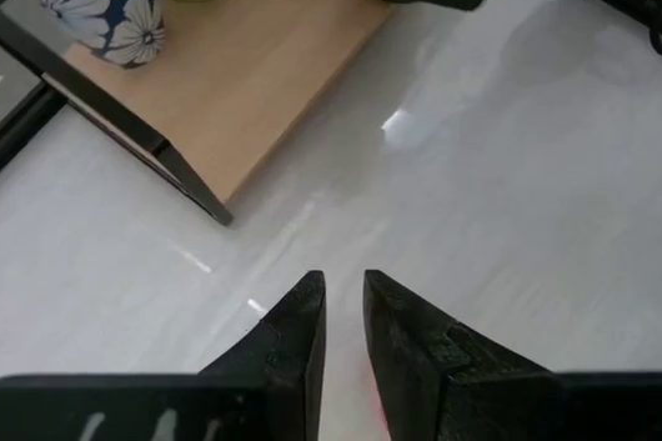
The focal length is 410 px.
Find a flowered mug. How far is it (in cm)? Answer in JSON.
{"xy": [108, 19], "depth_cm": 27.5}
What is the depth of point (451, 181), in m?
0.376
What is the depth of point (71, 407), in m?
0.035
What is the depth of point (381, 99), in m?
0.392
